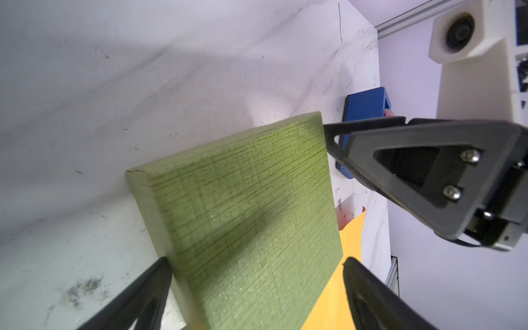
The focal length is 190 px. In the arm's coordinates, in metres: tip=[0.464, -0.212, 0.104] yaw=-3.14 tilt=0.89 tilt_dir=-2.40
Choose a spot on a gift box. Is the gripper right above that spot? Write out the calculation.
Gift box: at (242, 213)
Going straight down, the gripper lands at: (252, 263)
Gap right in the image ~ -0.008 m
Gap up in the image ~ 0.026 m
Image right, in the arm's axes = (cos(yaw), sin(yaw)) = (cos(-3.14), sin(-3.14)) = (-1.000, -0.002)
Image up, in the arm's axes = (-sin(yaw), cos(yaw)) = (0.002, -1.000)
Move = gap right * image right + gap up * image up = -0.008 * (-1.000, -0.002) + 0.026 * (0.002, -1.000) = (0.008, -0.026) m
Target = tip + move = (0.464, -0.212) + (0.008, -0.026) = (0.472, -0.238) m
Length of the move = sqrt(0.008**2 + (-0.026)**2) = 0.027 m
Lined up (within 0.02 m)? 0.027 >= 0.02, so no
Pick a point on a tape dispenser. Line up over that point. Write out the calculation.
Tape dispenser: at (363, 105)
Going straight down, the gripper lands at: (252, 263)
Gap right in the image ~ 0.306 m
Gap up in the image ~ 0.173 m
Image right, in the arm's axes = (cos(yaw), sin(yaw)) = (cos(-3.14), sin(-3.14)) = (-1.000, -0.002)
Image up, in the arm's axes = (-sin(yaw), cos(yaw)) = (0.002, -1.000)
Move = gap right * image right + gap up * image up = 0.306 * (-1.000, -0.002) + 0.173 * (0.002, -1.000) = (-0.306, -0.174) m
Target = tip + move = (0.464, -0.212) + (-0.306, -0.174) = (0.158, -0.386) m
Length of the move = sqrt((-0.306)**2 + (-0.174)**2) = 0.352 m
Already lined up (within 0.02 m)? 0.352 >= 0.02, so no
